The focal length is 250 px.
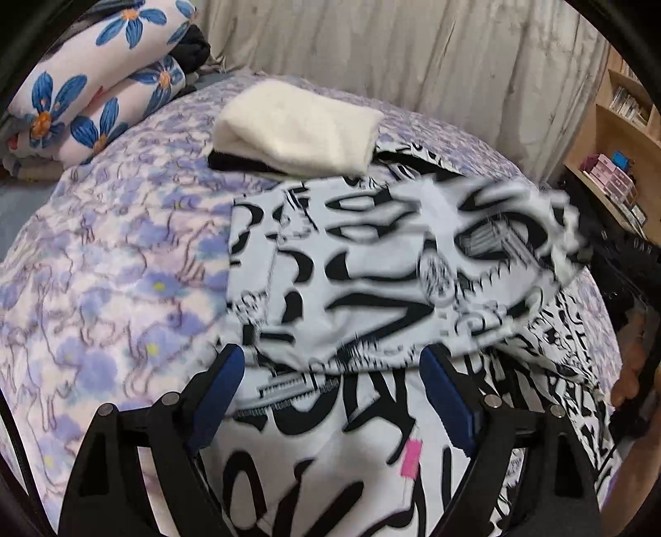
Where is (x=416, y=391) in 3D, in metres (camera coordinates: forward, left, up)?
(0.204, -0.078, -0.101)

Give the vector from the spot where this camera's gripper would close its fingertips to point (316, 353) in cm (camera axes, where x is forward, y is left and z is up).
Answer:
(6.8, 1.0, -2.4)

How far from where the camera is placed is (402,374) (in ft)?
0.70

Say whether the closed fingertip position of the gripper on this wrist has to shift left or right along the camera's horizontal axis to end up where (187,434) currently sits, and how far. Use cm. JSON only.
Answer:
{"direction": "left", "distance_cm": 4.2}

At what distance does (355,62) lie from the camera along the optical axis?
900 mm

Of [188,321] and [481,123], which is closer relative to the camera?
[188,321]

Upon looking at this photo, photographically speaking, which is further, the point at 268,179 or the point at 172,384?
the point at 268,179

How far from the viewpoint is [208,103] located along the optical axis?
545 mm

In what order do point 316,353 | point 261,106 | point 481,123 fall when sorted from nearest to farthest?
point 316,353 < point 261,106 < point 481,123

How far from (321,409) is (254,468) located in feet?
0.23

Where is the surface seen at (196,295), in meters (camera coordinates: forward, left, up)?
(0.221, 0.128, -0.015)

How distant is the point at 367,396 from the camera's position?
19.5cm

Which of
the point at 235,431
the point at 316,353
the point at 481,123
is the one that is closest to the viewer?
the point at 235,431

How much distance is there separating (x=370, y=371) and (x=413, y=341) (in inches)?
1.83

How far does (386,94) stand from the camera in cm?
101.6

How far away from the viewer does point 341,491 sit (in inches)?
5.23

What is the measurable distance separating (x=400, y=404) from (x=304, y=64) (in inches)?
55.63

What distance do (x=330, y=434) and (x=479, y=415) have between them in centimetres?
13.6

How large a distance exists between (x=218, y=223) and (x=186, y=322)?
13.9 centimetres

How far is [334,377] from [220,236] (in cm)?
20.1

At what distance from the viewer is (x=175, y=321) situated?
0.653 ft

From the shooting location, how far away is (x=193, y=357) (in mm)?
185

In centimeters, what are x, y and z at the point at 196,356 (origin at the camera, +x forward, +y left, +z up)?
(18.7, 11.2, -6.4)

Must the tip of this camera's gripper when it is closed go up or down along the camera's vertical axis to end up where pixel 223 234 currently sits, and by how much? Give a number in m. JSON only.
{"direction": "up", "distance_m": 0.089}

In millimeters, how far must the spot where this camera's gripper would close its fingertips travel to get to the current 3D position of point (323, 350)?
74

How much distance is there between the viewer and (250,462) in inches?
5.21
